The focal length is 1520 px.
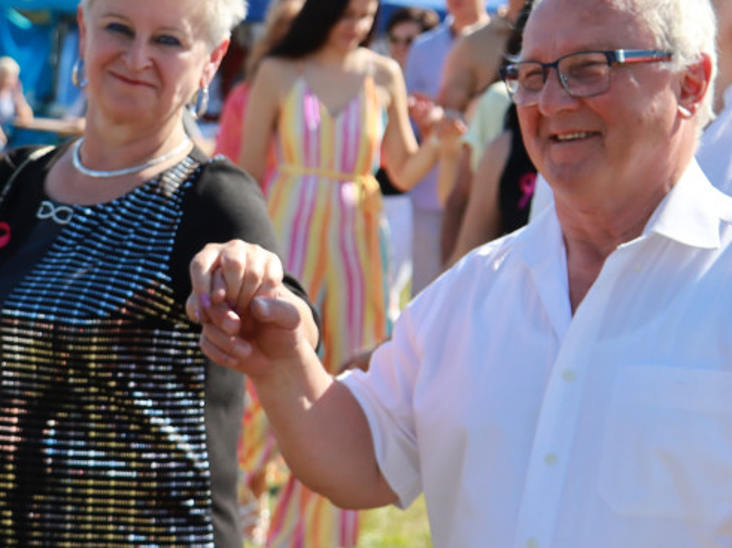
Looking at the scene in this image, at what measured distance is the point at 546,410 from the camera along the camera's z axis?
7.05 feet

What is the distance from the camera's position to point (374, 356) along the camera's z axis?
7.94 feet

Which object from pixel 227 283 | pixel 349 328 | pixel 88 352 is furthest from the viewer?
pixel 349 328

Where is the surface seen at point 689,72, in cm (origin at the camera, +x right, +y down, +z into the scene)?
(48, -30, 225)

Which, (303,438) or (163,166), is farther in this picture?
(163,166)

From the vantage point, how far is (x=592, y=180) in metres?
2.22

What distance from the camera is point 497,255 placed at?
2.42 meters

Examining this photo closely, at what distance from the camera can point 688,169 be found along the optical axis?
2287 millimetres

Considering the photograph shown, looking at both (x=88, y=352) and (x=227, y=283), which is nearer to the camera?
(x=227, y=283)

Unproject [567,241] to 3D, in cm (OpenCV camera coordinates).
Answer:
(31, -5, 234)

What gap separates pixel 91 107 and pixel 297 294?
65 cm

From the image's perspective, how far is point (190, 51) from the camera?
117 inches

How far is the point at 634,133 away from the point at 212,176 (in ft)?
3.22

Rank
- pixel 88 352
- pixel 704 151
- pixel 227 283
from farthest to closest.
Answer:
pixel 704 151, pixel 88 352, pixel 227 283

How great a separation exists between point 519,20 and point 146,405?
1.45 m

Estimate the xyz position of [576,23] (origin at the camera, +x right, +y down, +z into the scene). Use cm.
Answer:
(31, -37, 220)

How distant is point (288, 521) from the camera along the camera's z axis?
20.4 feet

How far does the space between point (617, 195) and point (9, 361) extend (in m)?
1.18

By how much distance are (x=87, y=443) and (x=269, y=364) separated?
67cm

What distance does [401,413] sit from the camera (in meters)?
2.38

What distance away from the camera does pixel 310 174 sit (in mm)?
6210

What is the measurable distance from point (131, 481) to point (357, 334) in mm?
3587

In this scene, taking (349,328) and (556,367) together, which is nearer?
(556,367)
